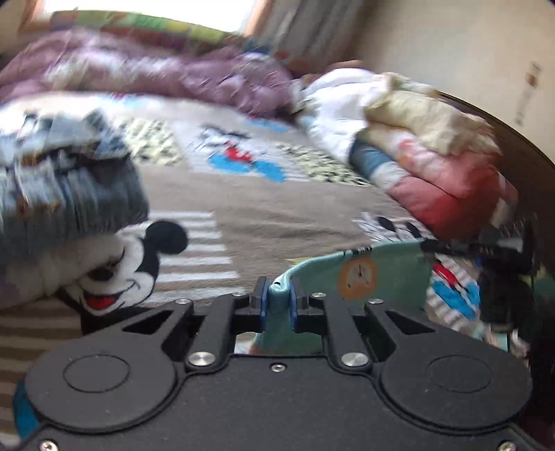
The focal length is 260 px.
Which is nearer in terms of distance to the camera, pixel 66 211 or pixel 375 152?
pixel 66 211

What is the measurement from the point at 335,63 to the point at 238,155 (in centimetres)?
129.7

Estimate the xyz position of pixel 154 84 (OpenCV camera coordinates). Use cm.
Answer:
(-53.9, -60.5, 91.1)

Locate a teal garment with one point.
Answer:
[389,274]

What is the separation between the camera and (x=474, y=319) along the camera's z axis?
1.270ft

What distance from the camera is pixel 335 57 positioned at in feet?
5.10

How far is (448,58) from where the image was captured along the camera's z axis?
1.05 meters

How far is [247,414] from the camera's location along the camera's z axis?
0.136 feet

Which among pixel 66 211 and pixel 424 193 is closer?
pixel 66 211

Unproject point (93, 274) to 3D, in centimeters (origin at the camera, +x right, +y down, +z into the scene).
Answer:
(-18.9, 5.2, 21.1)

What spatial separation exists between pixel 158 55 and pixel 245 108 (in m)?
0.57

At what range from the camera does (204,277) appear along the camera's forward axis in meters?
0.27

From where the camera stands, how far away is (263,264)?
32.7cm

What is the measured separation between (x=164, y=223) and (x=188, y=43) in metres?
1.37

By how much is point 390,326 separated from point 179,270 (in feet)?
0.79

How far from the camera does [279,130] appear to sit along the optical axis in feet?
3.37

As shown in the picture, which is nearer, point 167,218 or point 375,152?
point 167,218

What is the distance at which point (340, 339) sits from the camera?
2.67 inches
